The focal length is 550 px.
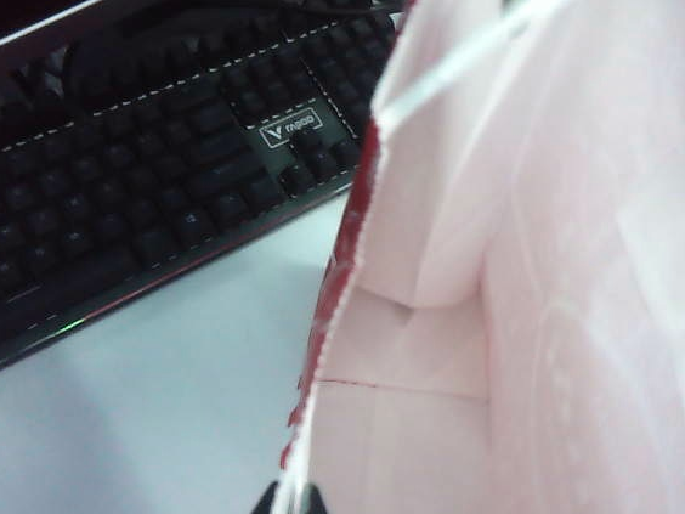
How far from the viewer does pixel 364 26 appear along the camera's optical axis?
1.408 feet

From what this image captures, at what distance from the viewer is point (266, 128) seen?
0.378m

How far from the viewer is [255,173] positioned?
1.181 feet

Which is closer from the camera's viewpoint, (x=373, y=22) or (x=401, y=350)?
(x=401, y=350)

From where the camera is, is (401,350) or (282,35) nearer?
(401,350)

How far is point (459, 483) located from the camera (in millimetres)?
266

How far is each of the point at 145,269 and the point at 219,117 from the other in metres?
0.114

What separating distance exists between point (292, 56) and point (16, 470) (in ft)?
1.028

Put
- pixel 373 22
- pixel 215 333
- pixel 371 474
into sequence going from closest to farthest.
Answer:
1. pixel 371 474
2. pixel 215 333
3. pixel 373 22

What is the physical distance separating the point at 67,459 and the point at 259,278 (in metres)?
0.148

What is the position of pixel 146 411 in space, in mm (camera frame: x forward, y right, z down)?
(315, -112, 88)

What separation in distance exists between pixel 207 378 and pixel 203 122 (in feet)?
0.543

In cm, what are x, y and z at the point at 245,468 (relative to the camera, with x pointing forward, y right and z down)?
(31.0, -5.5, 12.0)

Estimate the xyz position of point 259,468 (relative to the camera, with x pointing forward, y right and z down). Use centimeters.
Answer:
(31.1, -4.7, 12.0)

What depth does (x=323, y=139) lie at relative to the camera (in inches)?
15.14

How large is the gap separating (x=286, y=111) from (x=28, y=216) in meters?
0.174

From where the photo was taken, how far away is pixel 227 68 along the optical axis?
38.9cm

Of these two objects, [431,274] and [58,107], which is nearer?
[431,274]

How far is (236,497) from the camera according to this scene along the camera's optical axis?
0.303 m

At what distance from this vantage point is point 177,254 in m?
0.333

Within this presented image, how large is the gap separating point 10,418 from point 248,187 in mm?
188

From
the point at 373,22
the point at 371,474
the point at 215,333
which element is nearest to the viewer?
the point at 371,474

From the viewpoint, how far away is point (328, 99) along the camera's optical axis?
15.68 inches
